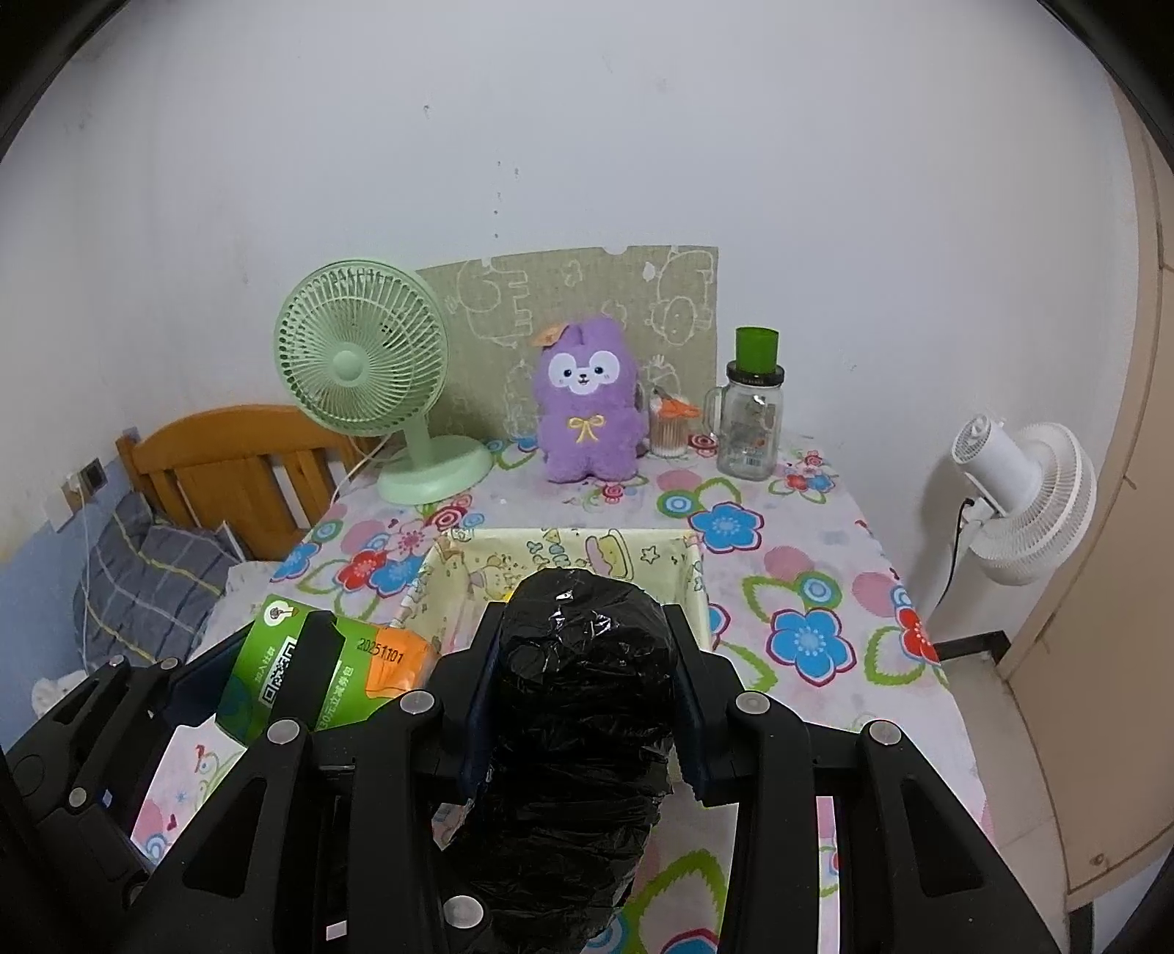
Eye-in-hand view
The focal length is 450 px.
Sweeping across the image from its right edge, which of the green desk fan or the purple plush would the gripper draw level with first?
the purple plush
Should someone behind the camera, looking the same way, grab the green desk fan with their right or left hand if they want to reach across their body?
right
